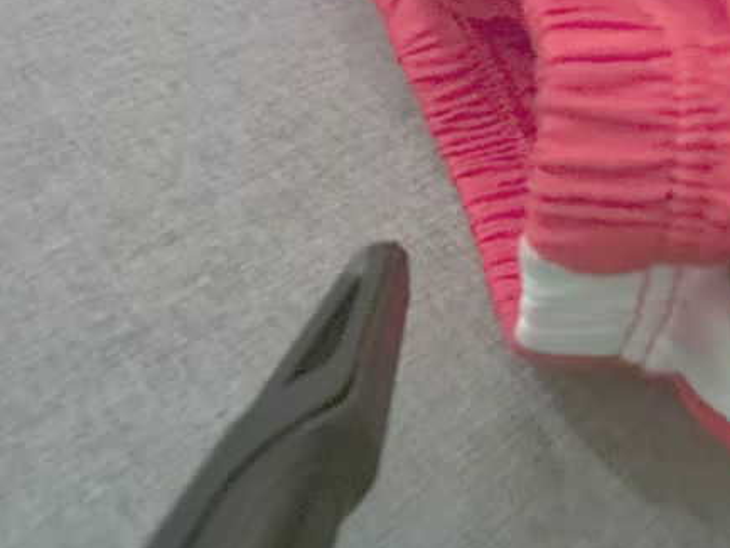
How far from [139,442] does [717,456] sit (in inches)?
3.29

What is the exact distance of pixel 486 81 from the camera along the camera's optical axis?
6.16 inches

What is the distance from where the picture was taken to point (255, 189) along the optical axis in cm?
15.7

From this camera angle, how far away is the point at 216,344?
13.6 centimetres

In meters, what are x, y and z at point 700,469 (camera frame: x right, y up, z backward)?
(0.050, -0.030, -0.118)

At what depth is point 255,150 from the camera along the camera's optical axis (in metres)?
0.17

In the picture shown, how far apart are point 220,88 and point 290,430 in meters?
0.11

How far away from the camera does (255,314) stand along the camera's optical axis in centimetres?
13.9

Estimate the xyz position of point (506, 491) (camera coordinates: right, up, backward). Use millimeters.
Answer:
(20, -31, -118)

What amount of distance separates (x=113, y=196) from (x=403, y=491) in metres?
0.08

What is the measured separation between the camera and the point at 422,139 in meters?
0.17

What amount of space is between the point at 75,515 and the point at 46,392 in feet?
0.07

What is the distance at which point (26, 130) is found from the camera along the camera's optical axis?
0.565 ft

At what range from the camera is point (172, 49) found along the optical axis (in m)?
0.19

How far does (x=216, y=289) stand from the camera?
143mm

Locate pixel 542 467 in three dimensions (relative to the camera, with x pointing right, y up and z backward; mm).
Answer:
(26, -28, -120)

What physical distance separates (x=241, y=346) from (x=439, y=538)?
0.141ft
